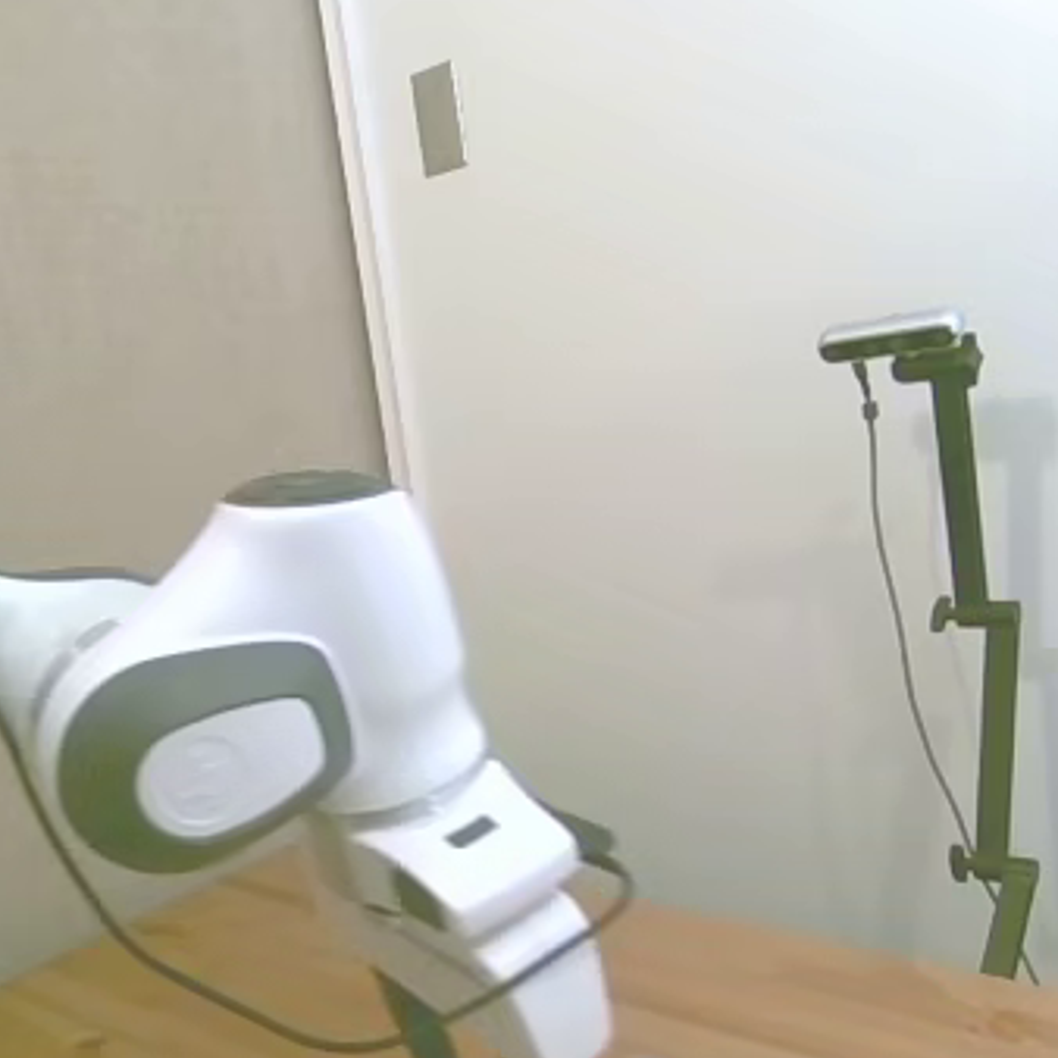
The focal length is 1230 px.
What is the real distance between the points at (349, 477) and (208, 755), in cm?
12.3
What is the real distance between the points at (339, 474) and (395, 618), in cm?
6.5
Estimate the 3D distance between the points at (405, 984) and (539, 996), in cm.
15.1
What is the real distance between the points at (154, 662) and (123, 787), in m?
0.045
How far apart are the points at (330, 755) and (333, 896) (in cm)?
18.6
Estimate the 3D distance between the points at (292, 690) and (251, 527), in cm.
6.4
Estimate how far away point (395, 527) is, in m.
0.474
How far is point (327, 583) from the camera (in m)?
0.463
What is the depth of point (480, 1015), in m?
0.538
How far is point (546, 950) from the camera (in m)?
0.492
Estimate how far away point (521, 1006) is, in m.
0.489
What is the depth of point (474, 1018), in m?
0.545
